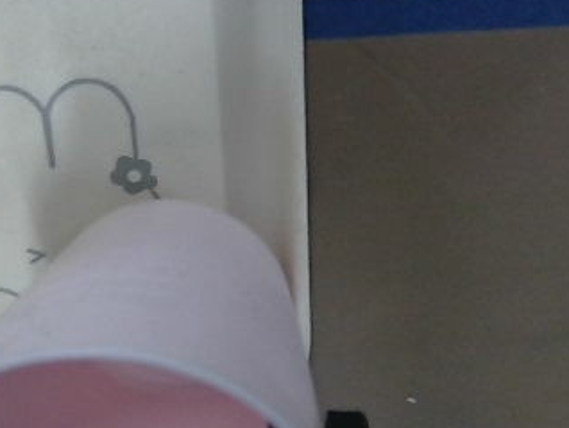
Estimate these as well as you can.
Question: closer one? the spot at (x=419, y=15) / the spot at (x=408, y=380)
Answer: the spot at (x=419, y=15)

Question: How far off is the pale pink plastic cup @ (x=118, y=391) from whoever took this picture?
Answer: approximately 0.203 meters

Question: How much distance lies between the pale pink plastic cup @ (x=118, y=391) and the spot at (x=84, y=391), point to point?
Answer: approximately 0.009 meters

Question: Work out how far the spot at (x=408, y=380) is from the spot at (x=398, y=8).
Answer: approximately 0.101 meters

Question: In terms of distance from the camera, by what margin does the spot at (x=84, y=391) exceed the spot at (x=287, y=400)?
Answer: approximately 0.061 meters

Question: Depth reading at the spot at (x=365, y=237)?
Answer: approximately 0.212 meters

